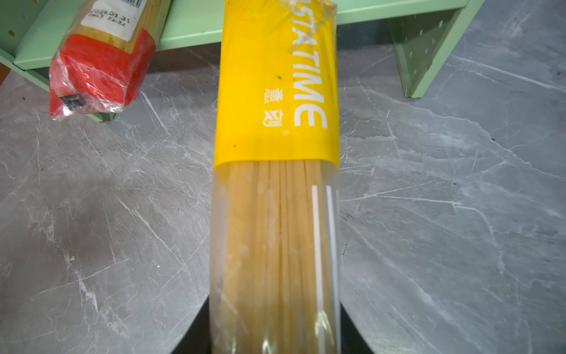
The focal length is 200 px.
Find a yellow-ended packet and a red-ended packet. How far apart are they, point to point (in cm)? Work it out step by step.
Yellow-ended packet: at (278, 96), depth ≈ 11.0 cm
Red-ended packet: at (101, 62), depth ≈ 15.7 cm
Gap in the image plane ≈ 14.5 cm
Depth gap = 15.7 - 11.0 = 4.7 cm
Distance = √(gap in the image plane² + depth gap²) = √(14.5² + 4.7²) = 15.2 cm
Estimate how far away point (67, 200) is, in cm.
31.3
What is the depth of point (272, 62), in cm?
11.7
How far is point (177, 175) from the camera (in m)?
0.294
